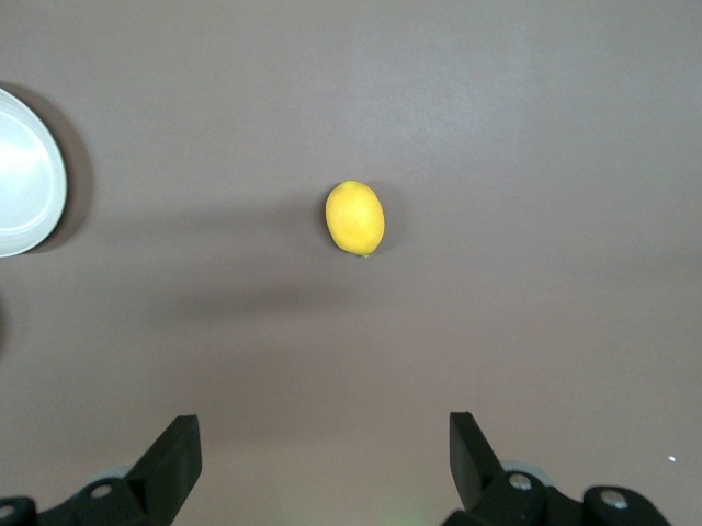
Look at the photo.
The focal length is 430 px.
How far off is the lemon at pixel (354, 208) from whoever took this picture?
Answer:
About 17.4 in
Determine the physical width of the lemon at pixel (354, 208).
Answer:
About 2.4 in
